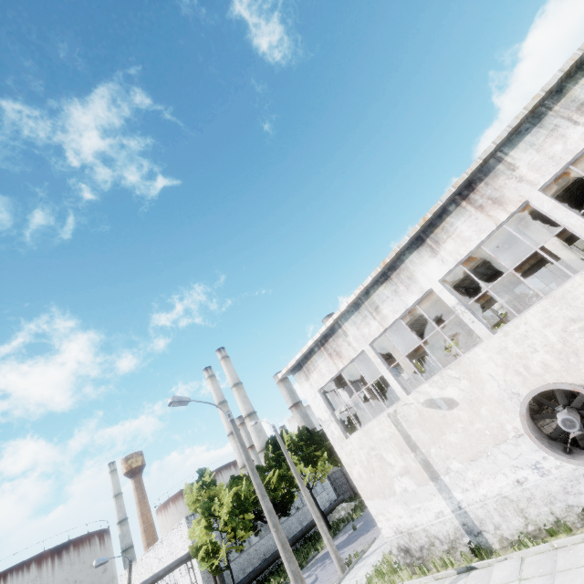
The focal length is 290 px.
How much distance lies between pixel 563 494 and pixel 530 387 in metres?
3.12

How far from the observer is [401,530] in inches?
481

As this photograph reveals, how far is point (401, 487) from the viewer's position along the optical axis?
1220 centimetres

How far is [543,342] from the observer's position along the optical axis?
9.16 meters

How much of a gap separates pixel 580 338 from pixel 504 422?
11.6ft

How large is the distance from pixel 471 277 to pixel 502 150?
14.9 m

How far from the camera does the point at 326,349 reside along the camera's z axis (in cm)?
1505

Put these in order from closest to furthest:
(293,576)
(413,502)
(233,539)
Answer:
(293,576) → (413,502) → (233,539)

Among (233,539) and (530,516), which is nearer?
(530,516)

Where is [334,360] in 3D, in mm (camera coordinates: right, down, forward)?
(2134, 3465, 14688)

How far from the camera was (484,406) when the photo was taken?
403 inches

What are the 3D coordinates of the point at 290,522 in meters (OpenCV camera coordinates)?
(-0.15, 25.74, 32.62)

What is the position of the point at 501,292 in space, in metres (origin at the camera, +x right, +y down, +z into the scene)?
(17.91, 0.04, 24.97)

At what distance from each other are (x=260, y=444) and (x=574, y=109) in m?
53.5

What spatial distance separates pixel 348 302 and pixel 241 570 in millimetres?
29938

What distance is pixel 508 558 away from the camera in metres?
9.10

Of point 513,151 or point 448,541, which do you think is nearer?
point 513,151

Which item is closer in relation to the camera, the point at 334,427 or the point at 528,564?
the point at 528,564

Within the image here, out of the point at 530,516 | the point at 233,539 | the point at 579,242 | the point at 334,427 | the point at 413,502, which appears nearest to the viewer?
the point at 530,516

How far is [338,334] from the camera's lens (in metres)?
14.5

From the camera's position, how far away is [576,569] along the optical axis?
731 centimetres

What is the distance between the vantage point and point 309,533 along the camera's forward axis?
3291 cm

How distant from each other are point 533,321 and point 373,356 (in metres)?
5.91
